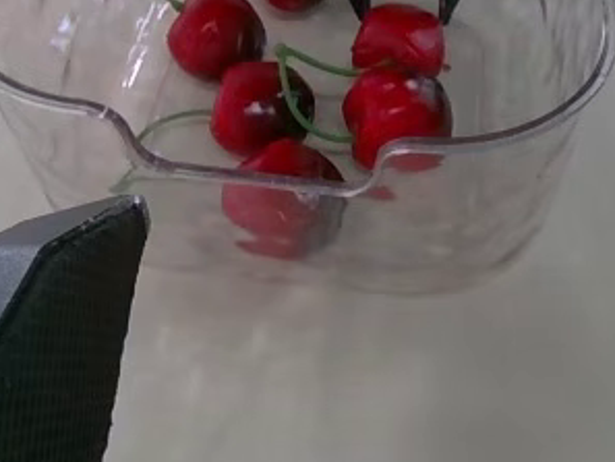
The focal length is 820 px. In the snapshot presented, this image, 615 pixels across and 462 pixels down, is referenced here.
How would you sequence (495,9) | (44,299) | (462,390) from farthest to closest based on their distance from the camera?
(495,9) > (462,390) > (44,299)

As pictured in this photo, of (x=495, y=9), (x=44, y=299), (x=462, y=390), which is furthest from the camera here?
(x=495, y=9)

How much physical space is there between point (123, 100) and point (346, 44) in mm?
75

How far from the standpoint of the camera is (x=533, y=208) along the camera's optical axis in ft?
0.751

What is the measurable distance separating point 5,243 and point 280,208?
0.134 metres

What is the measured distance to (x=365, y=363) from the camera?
0.207m

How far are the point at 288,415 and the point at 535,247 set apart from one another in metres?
0.081

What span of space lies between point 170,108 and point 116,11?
0.046m

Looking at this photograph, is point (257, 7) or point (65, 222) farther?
point (257, 7)

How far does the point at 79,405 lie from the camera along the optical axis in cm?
8.0

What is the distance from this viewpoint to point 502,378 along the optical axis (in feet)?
0.668

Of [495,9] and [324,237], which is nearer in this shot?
[324,237]

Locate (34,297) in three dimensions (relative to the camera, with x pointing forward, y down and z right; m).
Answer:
(0.071, 0.006, -0.023)

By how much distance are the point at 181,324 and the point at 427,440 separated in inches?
2.68

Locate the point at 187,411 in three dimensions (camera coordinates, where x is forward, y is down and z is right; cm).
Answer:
(20.2, 4.3, -2.9)

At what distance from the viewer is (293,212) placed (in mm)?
212

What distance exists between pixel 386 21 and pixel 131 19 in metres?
0.087

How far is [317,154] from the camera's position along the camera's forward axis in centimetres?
23.1

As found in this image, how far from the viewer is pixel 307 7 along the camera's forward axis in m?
0.275

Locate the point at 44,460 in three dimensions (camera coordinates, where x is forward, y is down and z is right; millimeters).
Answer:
(73, 20, -22)

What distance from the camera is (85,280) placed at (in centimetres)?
8.1

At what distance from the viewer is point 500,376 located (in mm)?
204
